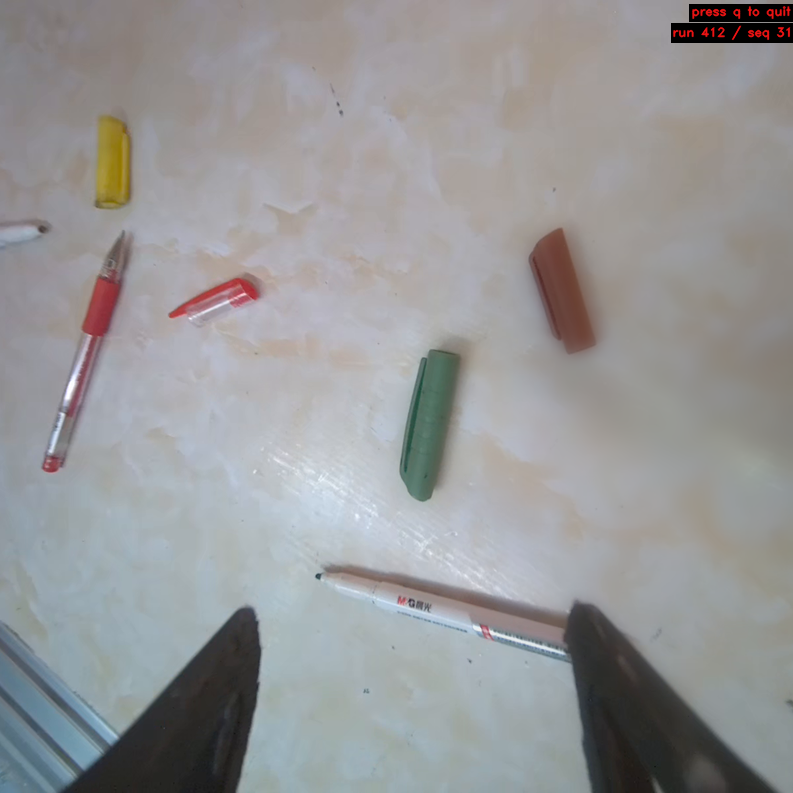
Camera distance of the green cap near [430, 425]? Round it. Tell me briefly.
I'd say 7 inches.

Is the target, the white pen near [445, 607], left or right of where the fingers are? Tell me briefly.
From what I can see, right.

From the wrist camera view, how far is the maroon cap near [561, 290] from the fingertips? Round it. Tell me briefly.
Distance is 5 inches.

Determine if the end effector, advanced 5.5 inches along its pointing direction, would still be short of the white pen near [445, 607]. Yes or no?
No.

